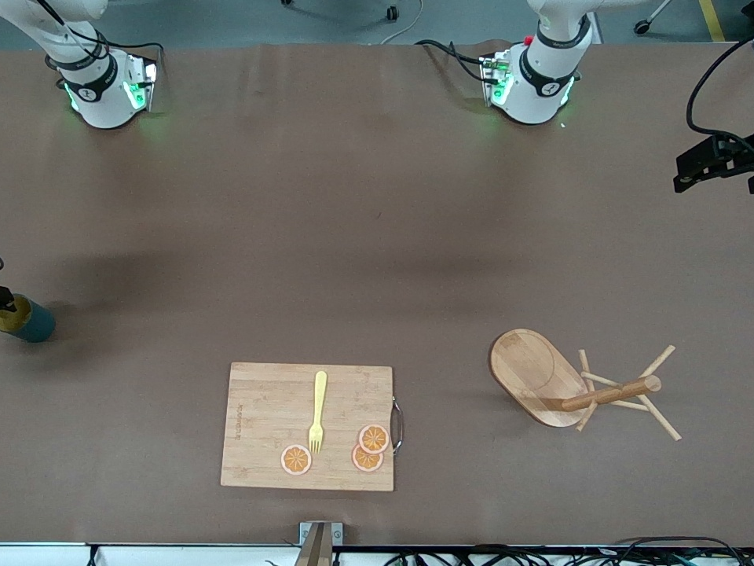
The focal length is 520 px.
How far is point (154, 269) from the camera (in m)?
1.158
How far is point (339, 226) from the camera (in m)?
1.188
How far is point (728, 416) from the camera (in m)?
1.020
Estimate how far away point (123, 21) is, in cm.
246.8
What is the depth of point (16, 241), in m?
1.188
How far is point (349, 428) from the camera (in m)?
1.013
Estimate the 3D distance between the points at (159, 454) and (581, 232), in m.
1.029
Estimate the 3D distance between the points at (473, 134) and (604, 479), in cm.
80.8
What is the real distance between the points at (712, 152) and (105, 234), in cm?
111.1
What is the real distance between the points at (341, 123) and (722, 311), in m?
0.940
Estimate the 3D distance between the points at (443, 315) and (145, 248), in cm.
68.2
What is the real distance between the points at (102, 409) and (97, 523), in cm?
21.3
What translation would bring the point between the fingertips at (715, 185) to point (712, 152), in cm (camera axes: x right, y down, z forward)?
-7.3, -1.8, -9.1
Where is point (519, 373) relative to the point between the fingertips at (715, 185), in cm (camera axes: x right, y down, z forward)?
-9.0, 30.6, 39.8
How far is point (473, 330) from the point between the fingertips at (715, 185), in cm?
52.3
